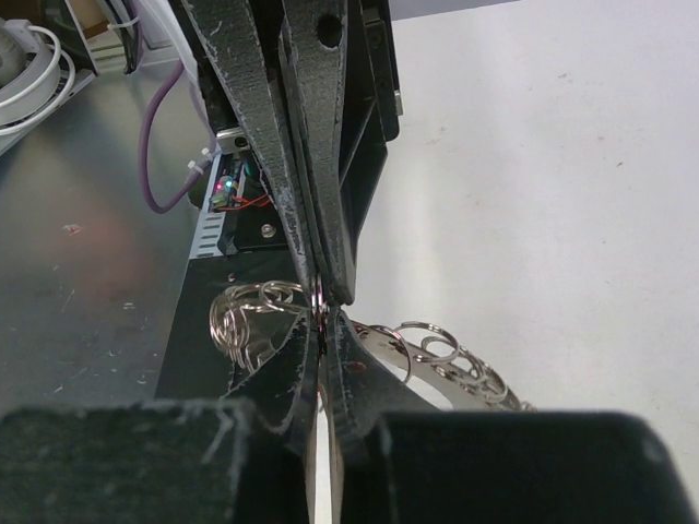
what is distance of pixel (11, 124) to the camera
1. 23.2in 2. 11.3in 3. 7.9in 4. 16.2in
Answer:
1
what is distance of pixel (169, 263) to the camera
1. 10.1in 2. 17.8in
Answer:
2
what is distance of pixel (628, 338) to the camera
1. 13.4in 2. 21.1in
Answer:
1
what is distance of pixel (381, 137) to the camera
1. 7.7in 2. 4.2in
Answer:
1
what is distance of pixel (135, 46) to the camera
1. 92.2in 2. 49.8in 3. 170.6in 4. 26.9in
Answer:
4
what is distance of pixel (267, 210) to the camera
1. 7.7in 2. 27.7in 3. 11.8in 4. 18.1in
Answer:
4
